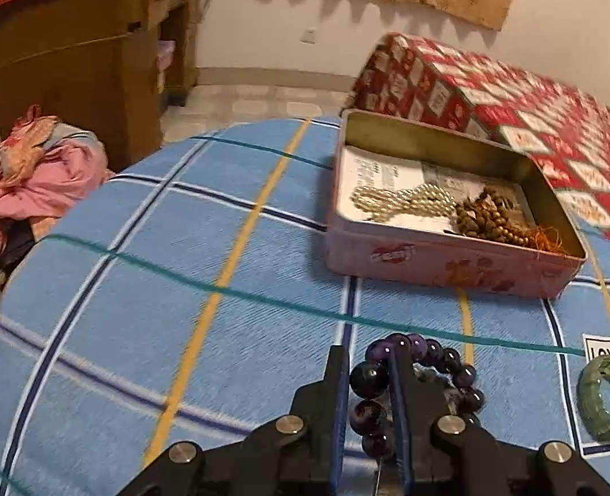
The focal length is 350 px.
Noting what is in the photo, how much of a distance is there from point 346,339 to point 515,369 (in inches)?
4.43

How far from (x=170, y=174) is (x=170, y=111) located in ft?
5.441

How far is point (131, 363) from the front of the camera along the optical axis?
0.530 ft

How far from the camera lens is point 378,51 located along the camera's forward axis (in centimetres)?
120.2

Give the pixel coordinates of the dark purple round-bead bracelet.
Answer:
(370,380)

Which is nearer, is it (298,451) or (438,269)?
(298,451)

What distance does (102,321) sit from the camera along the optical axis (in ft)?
0.572

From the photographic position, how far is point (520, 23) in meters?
1.666

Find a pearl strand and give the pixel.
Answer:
(402, 201)

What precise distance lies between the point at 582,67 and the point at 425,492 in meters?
3.078

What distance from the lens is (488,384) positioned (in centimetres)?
17.7

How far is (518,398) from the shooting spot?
0.170 m

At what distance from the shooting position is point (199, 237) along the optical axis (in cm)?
23.1

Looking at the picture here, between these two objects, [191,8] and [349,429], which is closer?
[349,429]

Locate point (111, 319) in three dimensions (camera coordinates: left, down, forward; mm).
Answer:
(113, 38, 176)

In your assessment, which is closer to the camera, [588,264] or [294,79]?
[588,264]

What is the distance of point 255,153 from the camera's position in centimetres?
30.8

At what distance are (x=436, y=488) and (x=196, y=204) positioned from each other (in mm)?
237

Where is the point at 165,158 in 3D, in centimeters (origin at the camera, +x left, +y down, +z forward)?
(12.5, -7.9, 28.7)

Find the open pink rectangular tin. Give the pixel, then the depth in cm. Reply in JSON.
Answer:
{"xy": [448, 267], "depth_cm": 21.5}
